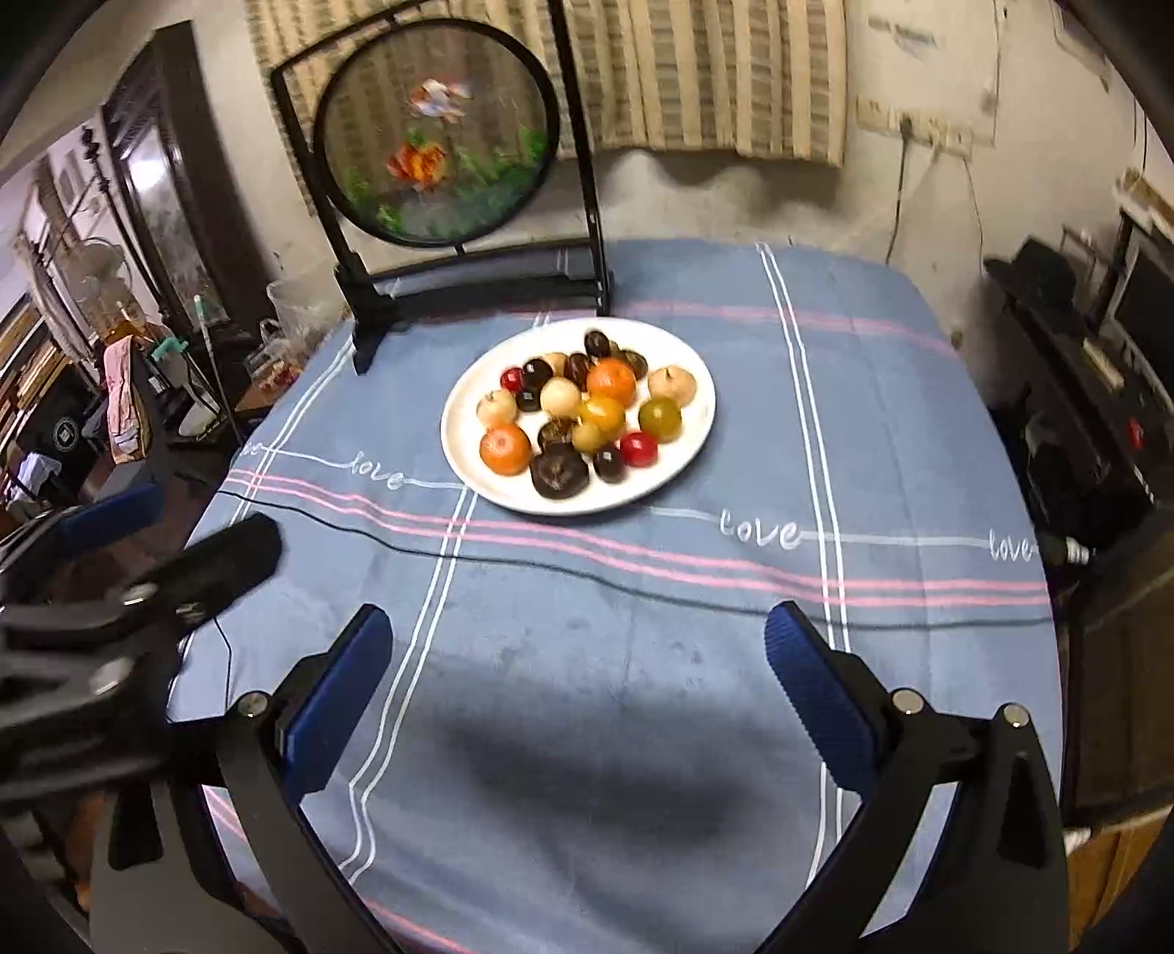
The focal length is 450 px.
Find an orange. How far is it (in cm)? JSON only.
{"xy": [609, 379], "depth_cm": 39.9}
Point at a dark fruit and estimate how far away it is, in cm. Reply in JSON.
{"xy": [560, 472], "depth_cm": 36.3}
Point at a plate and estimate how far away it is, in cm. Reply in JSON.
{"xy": [662, 349], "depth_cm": 44.8}
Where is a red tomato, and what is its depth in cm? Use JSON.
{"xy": [637, 448], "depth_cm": 36.6}
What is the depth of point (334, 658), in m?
0.082
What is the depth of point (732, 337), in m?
0.464
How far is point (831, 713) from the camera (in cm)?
7.2
